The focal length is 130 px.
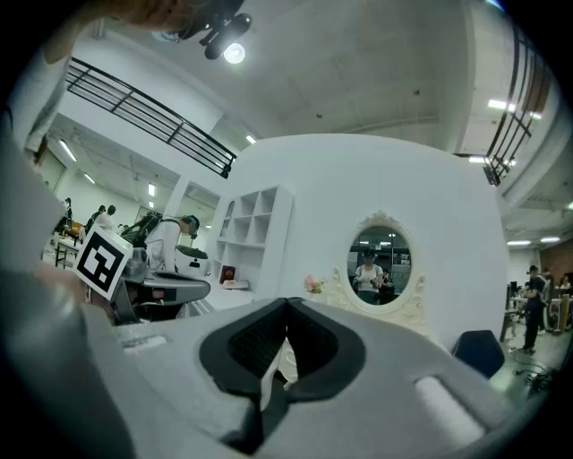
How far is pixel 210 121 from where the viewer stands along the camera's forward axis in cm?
332.0

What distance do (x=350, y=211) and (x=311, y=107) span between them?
4770 mm

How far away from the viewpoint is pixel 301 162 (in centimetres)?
176.3

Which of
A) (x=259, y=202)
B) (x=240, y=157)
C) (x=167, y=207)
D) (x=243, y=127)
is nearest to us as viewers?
(x=259, y=202)

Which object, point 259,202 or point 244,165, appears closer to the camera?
point 259,202

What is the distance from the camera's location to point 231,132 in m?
4.112

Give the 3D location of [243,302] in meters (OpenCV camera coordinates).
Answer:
(-0.386, 0.642, 1.072)

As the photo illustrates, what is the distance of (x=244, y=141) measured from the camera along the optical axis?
4.567 m

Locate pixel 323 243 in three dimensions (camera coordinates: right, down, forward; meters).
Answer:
(0.324, 0.126, 1.179)

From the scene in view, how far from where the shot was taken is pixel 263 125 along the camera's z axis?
430.3 centimetres

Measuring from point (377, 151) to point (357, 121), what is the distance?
4081mm

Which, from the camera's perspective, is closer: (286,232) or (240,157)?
(286,232)

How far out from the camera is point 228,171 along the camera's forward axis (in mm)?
3587

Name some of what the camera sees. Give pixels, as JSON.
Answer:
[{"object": "mirror", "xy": [379, 260]}]

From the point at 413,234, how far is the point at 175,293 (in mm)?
1219

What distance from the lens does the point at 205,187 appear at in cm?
290.7

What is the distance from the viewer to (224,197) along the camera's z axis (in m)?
2.929

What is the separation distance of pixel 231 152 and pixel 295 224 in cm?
363.2
